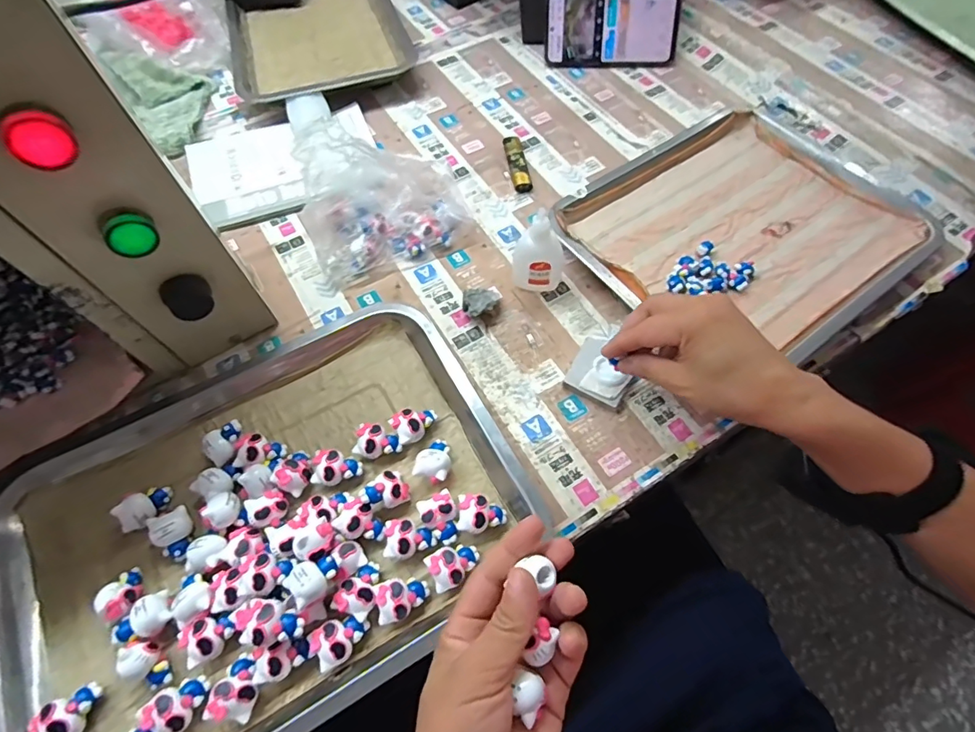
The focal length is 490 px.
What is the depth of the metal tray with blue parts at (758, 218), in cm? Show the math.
Endpoints: (558, 206), (942, 240)
Physical size ≈ 39.2 cm
Apparent size = √((942 − 558)² + (240 − 206)²) = 386 px
Distance = focal length × physical size / apparent size = 490 × 39.2 / 386 = 49.8 cm
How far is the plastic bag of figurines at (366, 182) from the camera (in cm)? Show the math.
Endpoints: (307, 94), (374, 272)
Physical size ≈ 17.7 cm
Apparent size = √((374 − 307)² + (272 − 94)²) = 190 px
Distance = focal length × physical size / apparent size = 490 × 17.7 / 190 = 45.6 cm
